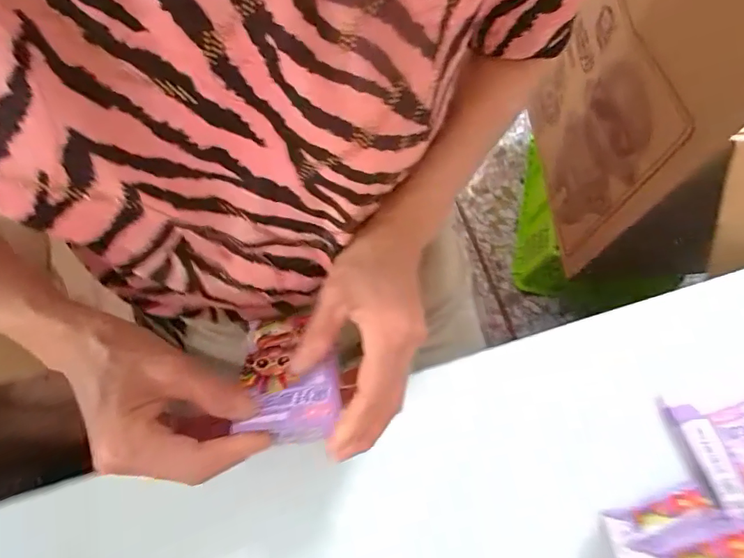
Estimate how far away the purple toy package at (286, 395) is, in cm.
30.7
